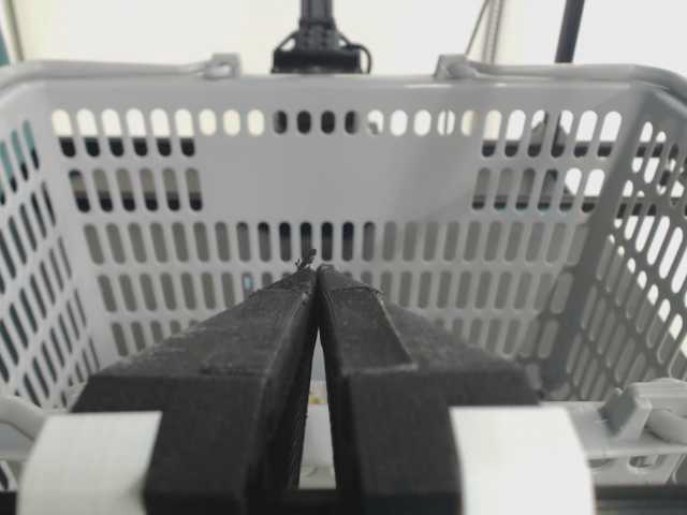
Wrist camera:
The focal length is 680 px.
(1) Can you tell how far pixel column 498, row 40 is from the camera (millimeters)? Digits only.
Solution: 1115
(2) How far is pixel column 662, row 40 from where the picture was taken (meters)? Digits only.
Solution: 1.174
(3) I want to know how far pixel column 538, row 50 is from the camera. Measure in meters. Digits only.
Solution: 1.129
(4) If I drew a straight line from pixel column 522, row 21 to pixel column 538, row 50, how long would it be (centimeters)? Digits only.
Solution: 5.9
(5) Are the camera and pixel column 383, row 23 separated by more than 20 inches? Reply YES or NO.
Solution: YES
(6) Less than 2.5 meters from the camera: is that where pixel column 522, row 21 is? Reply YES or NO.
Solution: YES
